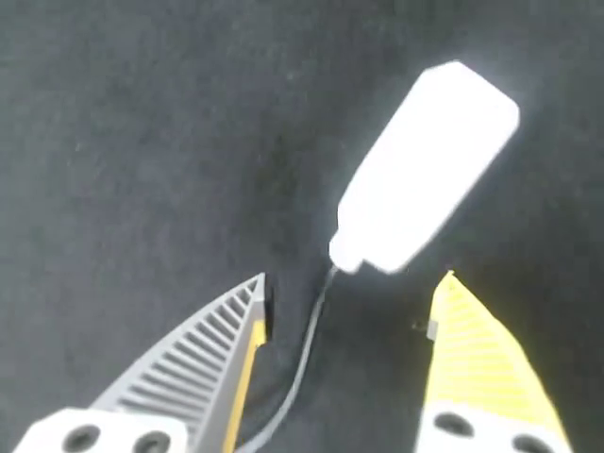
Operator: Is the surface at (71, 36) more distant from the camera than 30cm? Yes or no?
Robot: No
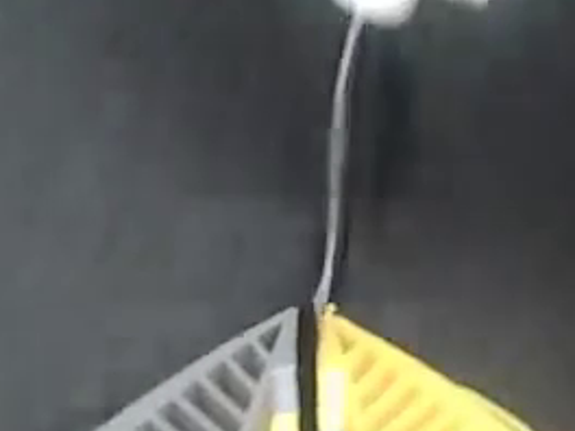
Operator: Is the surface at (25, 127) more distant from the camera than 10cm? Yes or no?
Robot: Yes
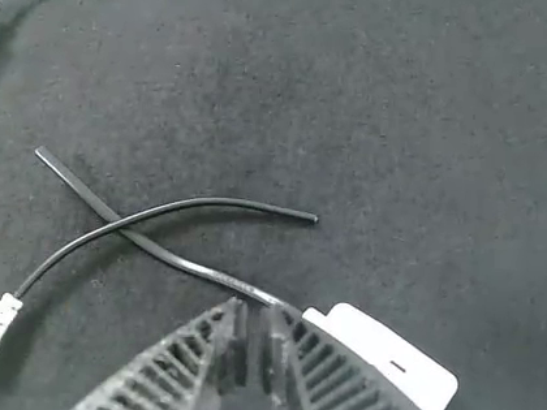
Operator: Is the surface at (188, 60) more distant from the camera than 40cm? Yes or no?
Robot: No
